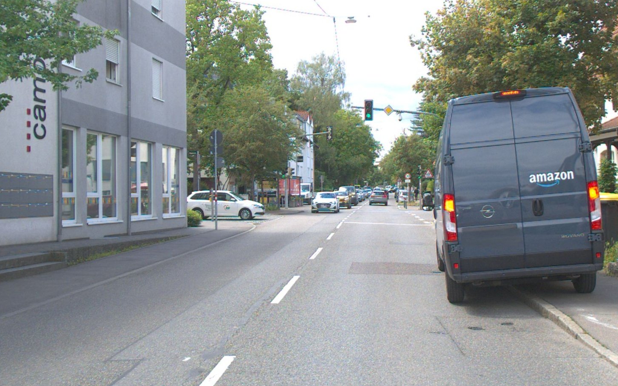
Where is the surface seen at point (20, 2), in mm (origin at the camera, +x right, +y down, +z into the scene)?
(-4900, -3087, 11716)

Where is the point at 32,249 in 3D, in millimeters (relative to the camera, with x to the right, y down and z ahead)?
(-6332, 1237, 15911)

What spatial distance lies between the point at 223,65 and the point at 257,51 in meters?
4.02

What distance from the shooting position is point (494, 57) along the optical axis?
2050 cm

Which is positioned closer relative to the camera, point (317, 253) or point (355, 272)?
point (355, 272)

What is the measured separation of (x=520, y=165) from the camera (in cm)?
869

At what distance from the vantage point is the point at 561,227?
8.60 m

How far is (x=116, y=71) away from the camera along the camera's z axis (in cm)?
2218

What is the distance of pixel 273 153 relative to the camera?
145ft

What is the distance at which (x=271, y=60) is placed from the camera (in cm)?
5343

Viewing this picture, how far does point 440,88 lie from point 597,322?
13.8 m

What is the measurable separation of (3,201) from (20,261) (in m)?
3.08

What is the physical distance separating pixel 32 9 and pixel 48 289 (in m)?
4.61

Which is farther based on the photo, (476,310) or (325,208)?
(325,208)

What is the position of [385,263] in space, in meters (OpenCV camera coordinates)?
(1.65, 1.46, 14.83)

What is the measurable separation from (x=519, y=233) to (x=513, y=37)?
13.0 metres

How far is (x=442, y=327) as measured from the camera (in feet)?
25.9

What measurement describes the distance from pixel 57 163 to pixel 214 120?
32.8 m

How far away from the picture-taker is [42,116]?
57.7ft

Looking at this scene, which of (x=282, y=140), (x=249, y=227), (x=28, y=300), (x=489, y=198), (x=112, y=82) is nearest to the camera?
(x=489, y=198)

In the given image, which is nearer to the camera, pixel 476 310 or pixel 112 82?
pixel 476 310

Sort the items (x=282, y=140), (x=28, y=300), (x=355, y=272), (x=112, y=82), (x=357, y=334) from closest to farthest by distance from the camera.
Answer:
1. (x=357, y=334)
2. (x=28, y=300)
3. (x=355, y=272)
4. (x=112, y=82)
5. (x=282, y=140)

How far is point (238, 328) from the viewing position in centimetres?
785
